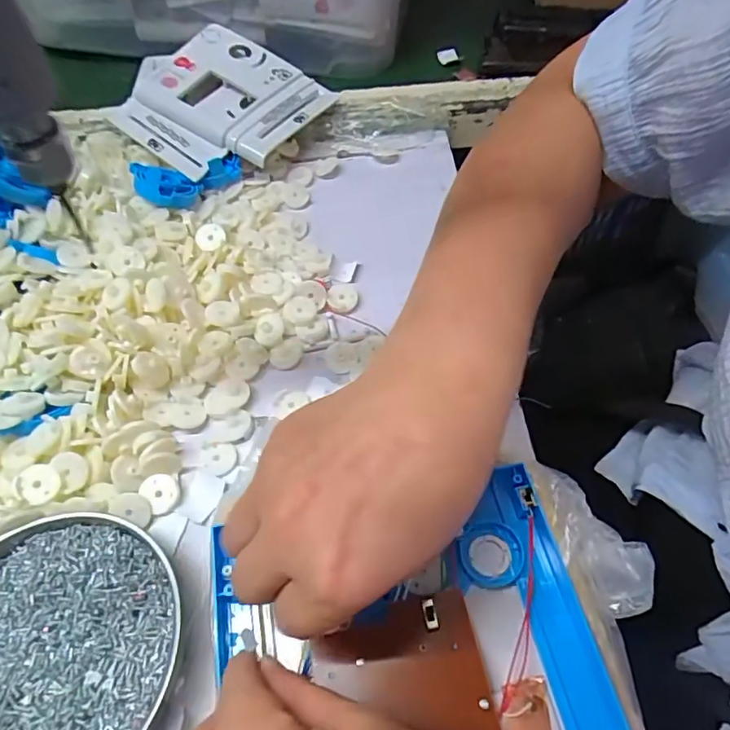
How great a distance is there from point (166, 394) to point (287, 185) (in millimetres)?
215

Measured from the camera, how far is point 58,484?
298 mm

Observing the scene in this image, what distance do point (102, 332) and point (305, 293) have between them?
0.138 m

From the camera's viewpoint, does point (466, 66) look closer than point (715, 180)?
No

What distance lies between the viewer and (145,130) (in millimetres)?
466

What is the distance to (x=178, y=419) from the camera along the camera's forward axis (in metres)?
0.336

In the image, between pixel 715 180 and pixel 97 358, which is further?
pixel 97 358

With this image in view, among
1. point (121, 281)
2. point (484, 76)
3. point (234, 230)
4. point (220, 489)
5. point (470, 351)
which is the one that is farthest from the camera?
point (484, 76)

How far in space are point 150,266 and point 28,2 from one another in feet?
1.360

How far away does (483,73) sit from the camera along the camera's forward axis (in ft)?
1.783

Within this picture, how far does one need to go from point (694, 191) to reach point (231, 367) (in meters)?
0.286

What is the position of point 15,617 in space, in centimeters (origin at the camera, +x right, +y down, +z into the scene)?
(-18.0, 13.0, 27.0)

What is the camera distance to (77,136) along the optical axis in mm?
498

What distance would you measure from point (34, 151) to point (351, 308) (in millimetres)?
223

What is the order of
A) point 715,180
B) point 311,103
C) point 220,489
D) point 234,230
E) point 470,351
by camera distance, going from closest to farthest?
point 470,351 → point 715,180 → point 220,489 → point 234,230 → point 311,103

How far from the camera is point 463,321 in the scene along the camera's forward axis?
0.205m

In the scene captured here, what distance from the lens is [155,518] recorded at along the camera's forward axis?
1.003 feet

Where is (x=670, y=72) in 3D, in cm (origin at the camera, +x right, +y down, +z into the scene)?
(13.6, -12.9, 23.2)

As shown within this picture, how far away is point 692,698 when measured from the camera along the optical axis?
10.93 inches

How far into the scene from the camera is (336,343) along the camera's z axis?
36.5 cm

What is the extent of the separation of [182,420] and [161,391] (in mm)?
29

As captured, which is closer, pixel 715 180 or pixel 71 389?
pixel 715 180

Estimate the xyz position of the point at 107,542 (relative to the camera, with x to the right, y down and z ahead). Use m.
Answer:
(-0.138, 0.095, 0.281)
